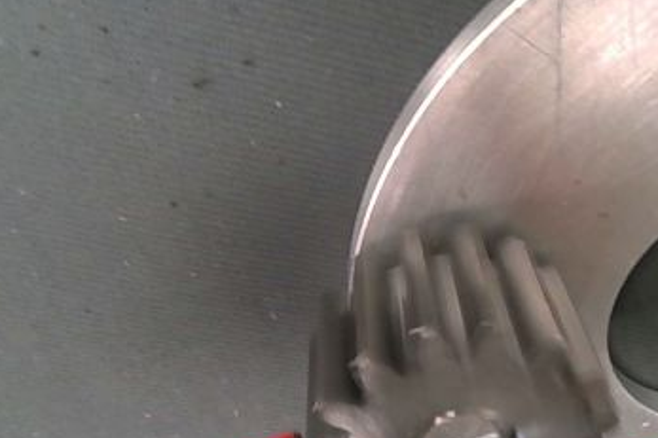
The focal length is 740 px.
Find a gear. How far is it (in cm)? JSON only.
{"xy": [457, 402], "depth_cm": 8.9}
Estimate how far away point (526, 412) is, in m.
0.091
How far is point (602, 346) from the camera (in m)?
0.125
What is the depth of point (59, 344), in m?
0.125
